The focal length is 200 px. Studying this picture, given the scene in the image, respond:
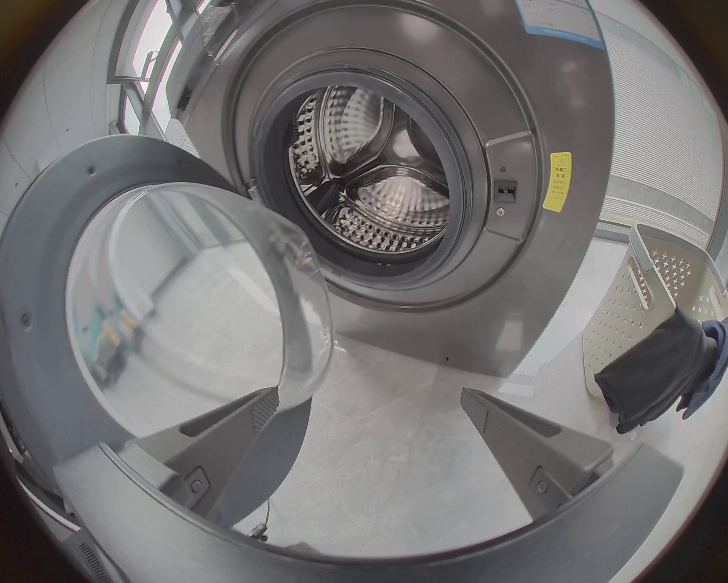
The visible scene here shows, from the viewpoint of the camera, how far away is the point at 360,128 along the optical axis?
39.8 cm

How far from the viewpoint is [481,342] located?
33.6 centimetres

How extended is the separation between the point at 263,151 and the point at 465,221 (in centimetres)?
28.3

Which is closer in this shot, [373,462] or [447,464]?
[447,464]

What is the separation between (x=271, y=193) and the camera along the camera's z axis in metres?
0.295

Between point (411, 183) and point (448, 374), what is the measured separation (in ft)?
1.688

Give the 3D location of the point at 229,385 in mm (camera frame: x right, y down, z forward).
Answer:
(-576, 400, 692)

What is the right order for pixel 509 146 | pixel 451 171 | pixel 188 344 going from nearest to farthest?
1. pixel 509 146
2. pixel 451 171
3. pixel 188 344

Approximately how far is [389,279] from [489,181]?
0.690 ft

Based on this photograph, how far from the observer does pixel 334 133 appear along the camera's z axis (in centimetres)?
44.0

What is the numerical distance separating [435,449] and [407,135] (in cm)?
72.1

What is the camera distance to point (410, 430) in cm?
41.9

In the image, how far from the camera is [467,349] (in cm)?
37.6

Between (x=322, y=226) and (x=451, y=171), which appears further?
(x=322, y=226)

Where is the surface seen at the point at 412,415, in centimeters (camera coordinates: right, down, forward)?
(12.2, 31.5, 44.4)

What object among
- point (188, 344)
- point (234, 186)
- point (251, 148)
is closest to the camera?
point (251, 148)

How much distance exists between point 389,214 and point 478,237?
1.241 ft

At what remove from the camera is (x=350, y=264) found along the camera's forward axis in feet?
1.253

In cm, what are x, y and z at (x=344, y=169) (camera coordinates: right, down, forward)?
(-5.9, -35.6, 51.8)

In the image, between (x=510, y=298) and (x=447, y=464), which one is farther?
(x=447, y=464)

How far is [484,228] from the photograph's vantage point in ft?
0.611

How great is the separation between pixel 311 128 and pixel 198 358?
123.1 centimetres

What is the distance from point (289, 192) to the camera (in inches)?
13.05
